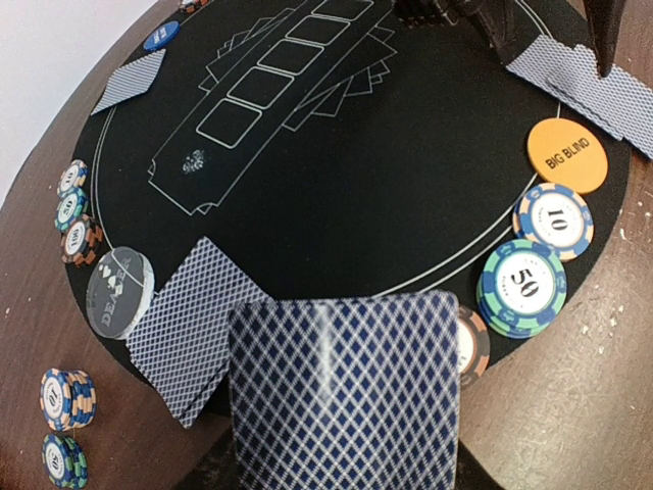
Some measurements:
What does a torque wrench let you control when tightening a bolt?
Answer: It lets you control how much twisting force is applied to the bolt.
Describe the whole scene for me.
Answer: A rounded black poker mat with white outlines of card spaces lies on a brown table. Face-down cards with blue and white backs sit around it, and a large one is close to the camera. Poker chips are stacked along the mat's edge and on the table, near buttons that mark the dealer and the big blind.
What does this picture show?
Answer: It shows a black poker mat on a brown table, with patterned playing cards, poker chips and marker buttons set out around it.
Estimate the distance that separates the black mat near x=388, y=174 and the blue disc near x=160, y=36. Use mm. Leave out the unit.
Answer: 327
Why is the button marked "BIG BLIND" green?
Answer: The "BIG BLIND" button isn't green; it is yellow-orange.
